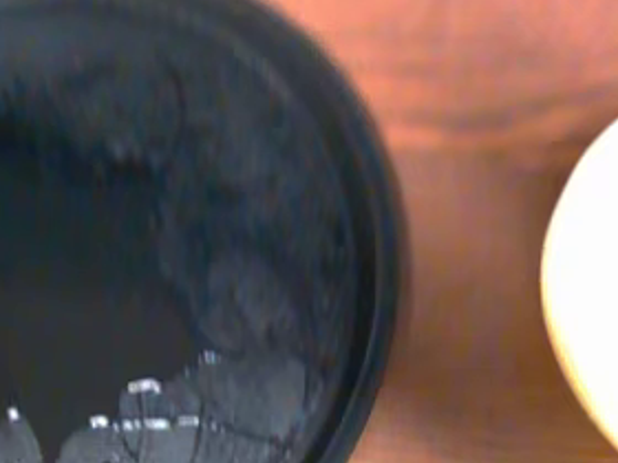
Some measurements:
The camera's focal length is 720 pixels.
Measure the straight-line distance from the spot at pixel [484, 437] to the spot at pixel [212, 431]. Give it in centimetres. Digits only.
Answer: 11.2
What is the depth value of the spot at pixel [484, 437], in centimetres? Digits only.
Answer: 29.7
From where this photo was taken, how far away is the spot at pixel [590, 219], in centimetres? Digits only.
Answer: 33.0
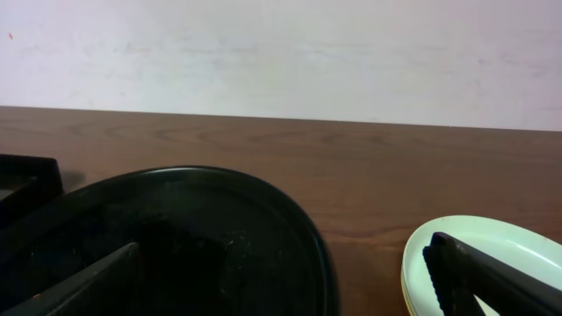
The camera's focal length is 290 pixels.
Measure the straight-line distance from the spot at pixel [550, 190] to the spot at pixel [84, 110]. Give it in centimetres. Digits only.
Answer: 92.4
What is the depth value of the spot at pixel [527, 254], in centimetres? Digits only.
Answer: 28.1
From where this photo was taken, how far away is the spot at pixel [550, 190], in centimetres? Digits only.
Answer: 41.0
